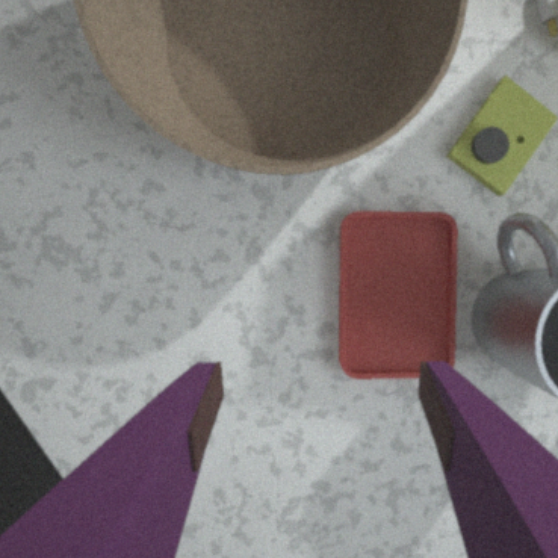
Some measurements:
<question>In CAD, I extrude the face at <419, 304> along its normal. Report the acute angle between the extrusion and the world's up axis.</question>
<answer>0°</answer>
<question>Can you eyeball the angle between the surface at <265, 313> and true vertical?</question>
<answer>90°</answer>
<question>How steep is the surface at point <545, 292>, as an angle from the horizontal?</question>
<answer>89°</answer>
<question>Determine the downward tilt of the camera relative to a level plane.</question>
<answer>87°</answer>
